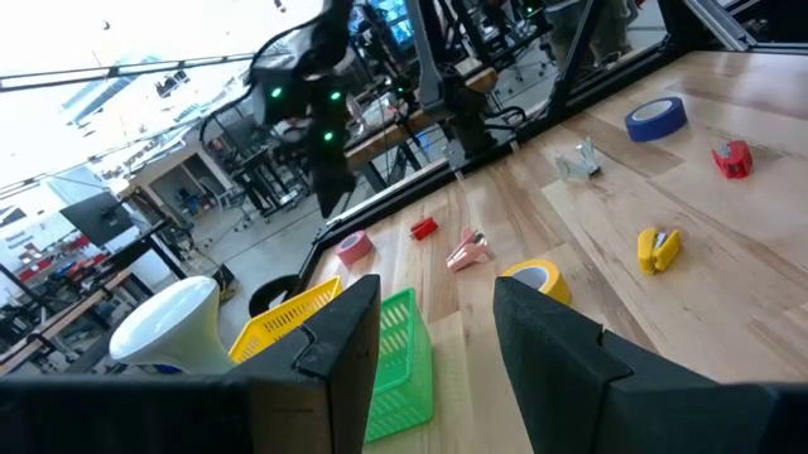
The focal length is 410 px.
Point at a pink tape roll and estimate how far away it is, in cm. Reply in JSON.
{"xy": [355, 246], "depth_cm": 69.5}
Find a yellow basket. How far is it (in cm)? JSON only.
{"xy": [282, 319], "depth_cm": 53.9}
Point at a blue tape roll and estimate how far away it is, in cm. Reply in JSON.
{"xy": [658, 119], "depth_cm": 48.6}
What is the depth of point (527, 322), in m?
0.085
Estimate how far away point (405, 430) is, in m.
0.327
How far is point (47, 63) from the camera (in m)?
3.803
